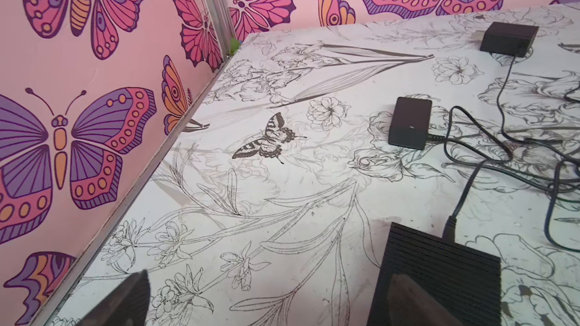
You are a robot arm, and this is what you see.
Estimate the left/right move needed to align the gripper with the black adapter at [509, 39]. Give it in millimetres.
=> Right 311 mm.
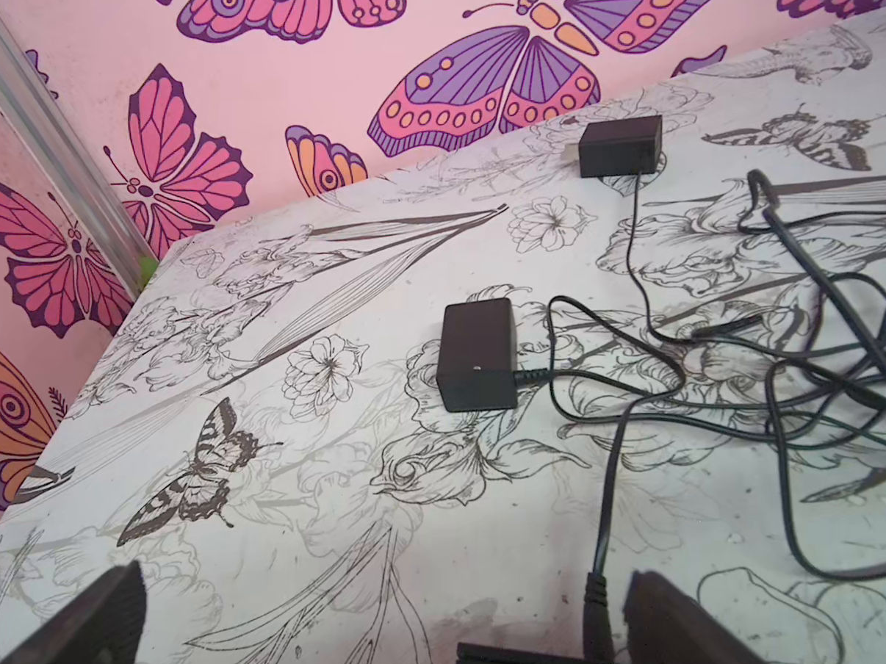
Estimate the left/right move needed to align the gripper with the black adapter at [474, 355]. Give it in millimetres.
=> Right 46 mm.
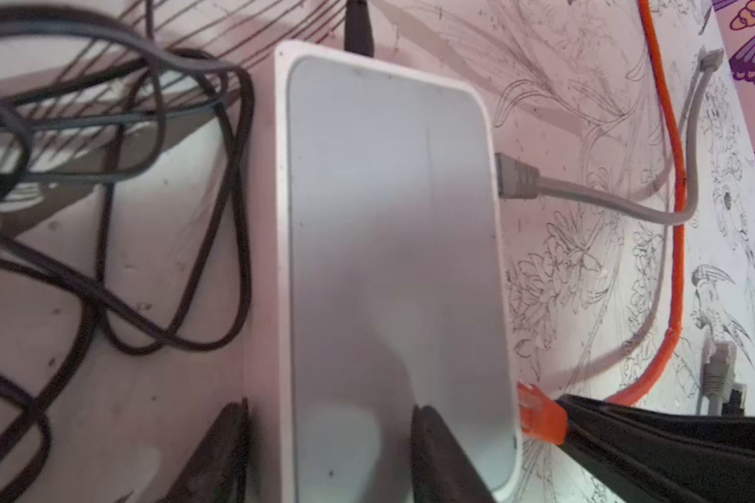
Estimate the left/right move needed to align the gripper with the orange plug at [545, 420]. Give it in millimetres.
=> Right 70 mm.
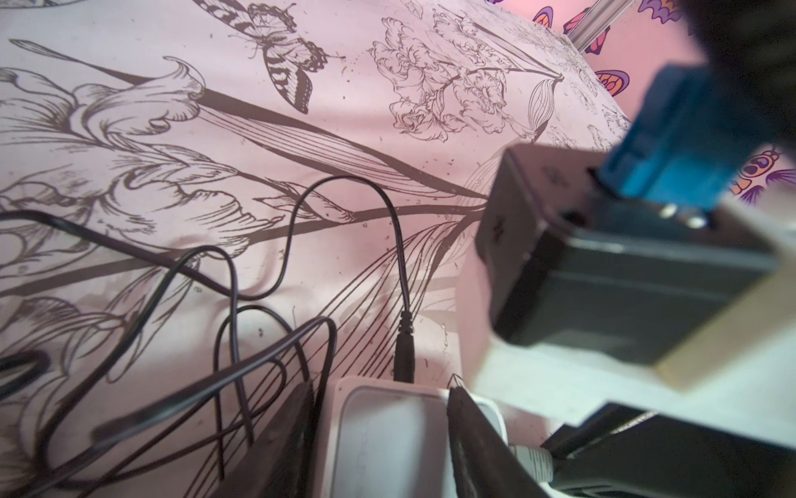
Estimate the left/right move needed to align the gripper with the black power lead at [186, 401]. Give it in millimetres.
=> Left 60 mm.
